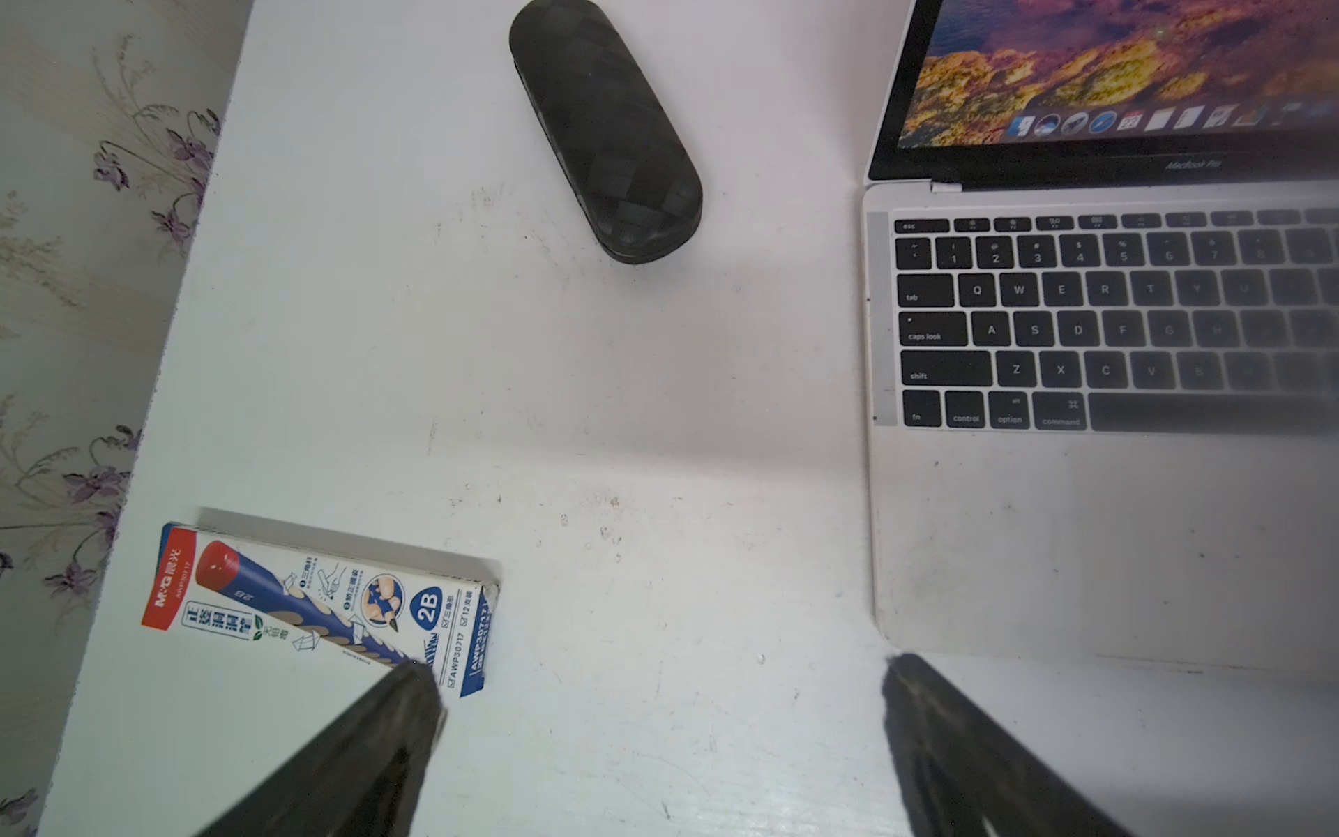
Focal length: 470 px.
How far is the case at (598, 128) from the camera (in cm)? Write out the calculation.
True span ~ 6.0 cm
Endpoints: (553, 150), (658, 99)
Apparent span = sqrt((658 - 553)**2 + (150 - 99)**2) = 117 px
Depth = focal length * true span / apparent span = 470 * 6.0 / 117 = 24.1 cm
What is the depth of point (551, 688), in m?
0.228
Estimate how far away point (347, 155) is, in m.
0.305
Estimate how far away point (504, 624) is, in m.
0.237
